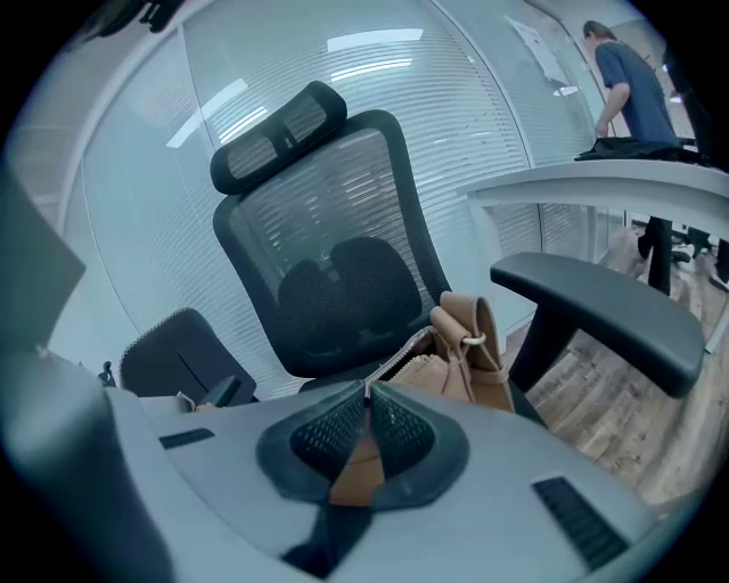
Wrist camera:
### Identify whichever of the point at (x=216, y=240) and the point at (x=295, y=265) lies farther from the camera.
The point at (x=216, y=240) is more distant.

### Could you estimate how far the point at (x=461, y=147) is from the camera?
It's about 16.5 inches away.

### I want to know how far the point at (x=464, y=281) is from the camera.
Somewhere near 23.0 inches.

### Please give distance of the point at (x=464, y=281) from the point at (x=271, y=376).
I'd say 35.7 inches.

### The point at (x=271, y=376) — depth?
About 26.9 inches.

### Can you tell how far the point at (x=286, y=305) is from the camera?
Maybe 15.1 inches.

